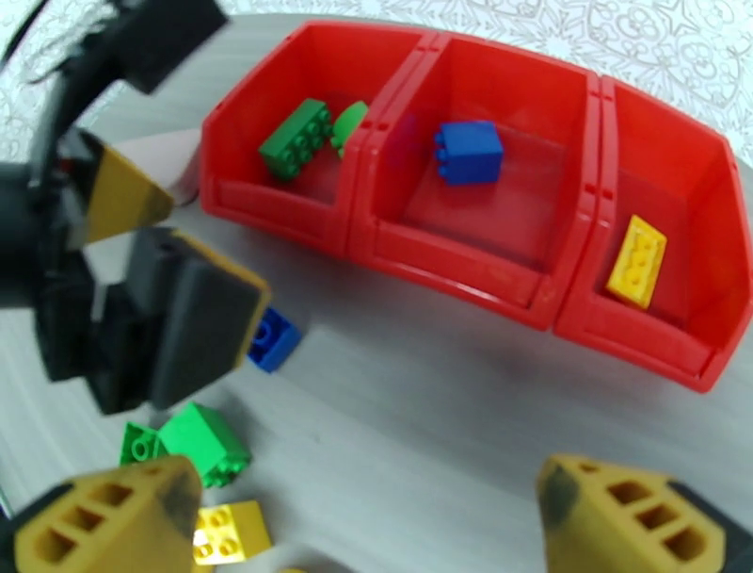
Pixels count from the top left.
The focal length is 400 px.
Hey, if someone wanted to slide the blue lego at (469, 154) so it lines up with the gripper, would they push it right or left in the photo?
left

Which is farther from the robot gripper's fingertips: the green lego at (304, 132), or the yellow lego at (633, 277)?
the green lego

Down or up in the picture: which way must the blue lego at (469, 154) go to end up at the yellow lego at (633, 277)?
down

